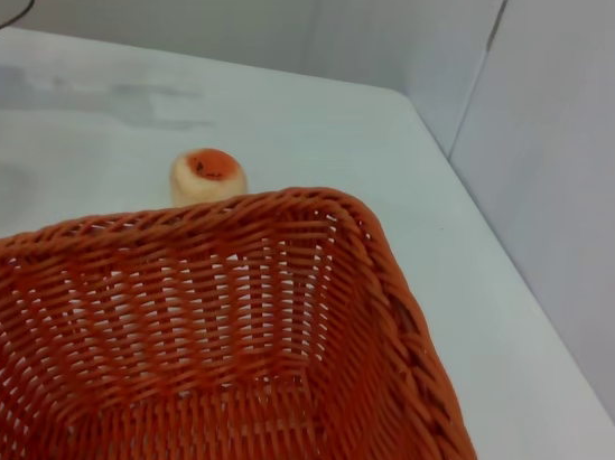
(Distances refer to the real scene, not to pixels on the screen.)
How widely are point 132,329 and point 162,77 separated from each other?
0.495 m

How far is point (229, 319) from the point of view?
0.381 metres

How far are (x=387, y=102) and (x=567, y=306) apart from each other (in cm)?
43.2

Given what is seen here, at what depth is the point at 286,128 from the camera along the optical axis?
74.7 cm

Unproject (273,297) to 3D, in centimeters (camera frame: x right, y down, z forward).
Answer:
(-1.9, 3.8, 38.2)

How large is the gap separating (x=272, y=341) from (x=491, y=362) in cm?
17.8

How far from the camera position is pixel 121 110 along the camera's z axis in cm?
70.2

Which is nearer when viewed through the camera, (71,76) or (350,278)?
(350,278)

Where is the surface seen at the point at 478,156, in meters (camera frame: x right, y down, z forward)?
(0.170, -0.073, 0.676)

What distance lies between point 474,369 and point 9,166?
0.408m

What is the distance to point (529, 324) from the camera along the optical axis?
53.4cm

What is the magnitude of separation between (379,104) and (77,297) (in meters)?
0.592

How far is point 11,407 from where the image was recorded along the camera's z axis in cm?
33.3

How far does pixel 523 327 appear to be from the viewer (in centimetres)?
52.9

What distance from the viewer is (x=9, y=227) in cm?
50.5

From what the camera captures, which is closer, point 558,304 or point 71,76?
point 558,304

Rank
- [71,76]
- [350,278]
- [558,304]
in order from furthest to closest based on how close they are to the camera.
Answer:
1. [71,76]
2. [558,304]
3. [350,278]

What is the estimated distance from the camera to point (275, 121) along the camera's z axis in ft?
2.487

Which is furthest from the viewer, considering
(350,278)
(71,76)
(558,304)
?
(71,76)

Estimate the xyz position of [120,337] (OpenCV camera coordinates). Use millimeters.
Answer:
(-100, 57, 361)

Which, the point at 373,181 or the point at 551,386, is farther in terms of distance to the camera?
the point at 373,181

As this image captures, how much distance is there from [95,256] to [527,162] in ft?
1.289

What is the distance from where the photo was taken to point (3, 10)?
3.140ft
